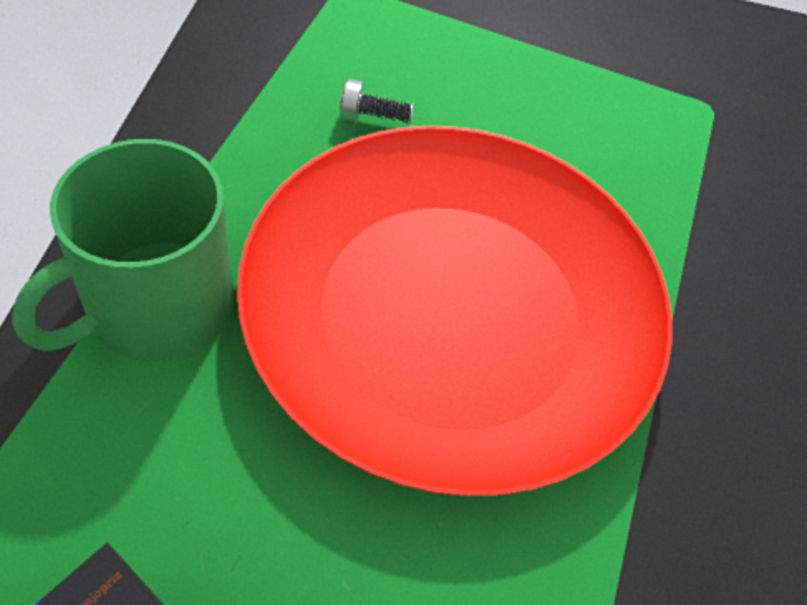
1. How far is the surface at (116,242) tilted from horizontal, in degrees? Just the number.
90
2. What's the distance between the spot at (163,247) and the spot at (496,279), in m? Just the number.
0.207
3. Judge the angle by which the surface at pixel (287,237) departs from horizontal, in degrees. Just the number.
30
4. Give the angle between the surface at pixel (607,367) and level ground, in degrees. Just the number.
24
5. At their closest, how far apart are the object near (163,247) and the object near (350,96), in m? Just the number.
0.137
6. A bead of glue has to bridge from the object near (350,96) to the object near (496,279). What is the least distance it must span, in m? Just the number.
0.024
